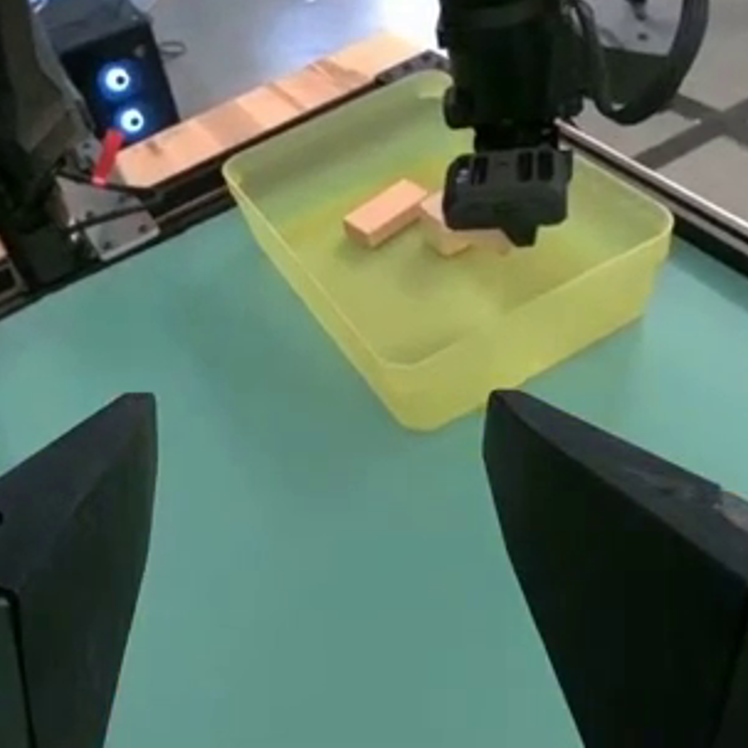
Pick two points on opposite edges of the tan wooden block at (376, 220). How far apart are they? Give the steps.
True size ≈ 6.5 cm
Edges: (351, 238), (422, 190)
Size in pixels = sqrt((422 - 351)^2 + (238 - 190)^2) = 86 px
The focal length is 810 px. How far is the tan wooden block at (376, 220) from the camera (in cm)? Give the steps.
Distance = focal length * true size / size in pixels = 810 * 6.5 / 86 = 61.2 cm
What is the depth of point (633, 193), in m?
0.458
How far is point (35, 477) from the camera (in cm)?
7.8
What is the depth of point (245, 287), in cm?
57.9
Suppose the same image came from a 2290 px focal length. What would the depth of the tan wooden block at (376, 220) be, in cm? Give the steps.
Distance = focal length * true size / size in pixels = 2290 * 6.5 / 86 = 173.1 cm
